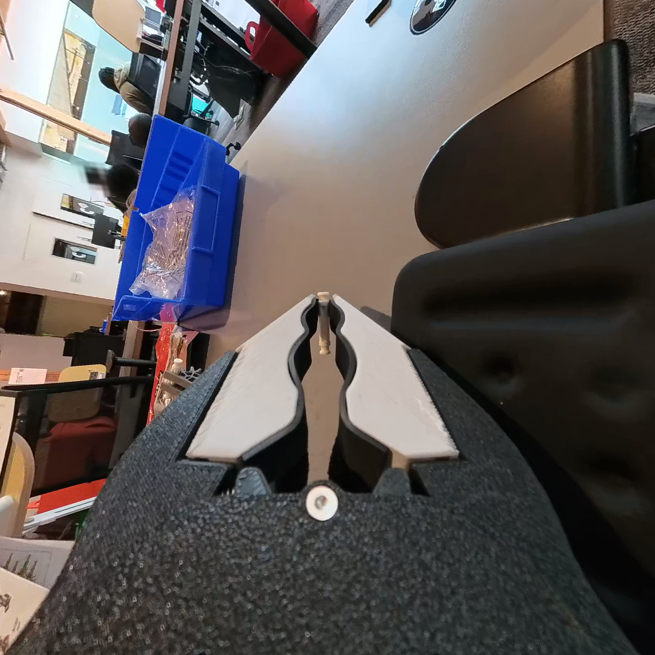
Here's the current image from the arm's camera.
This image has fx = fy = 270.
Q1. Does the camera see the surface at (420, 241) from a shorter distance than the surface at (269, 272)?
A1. yes

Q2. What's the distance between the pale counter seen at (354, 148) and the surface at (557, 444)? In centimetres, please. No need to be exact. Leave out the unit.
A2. 20

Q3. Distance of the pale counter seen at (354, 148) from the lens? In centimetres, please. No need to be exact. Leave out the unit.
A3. 19

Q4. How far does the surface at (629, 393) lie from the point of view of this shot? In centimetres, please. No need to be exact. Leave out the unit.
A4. 6

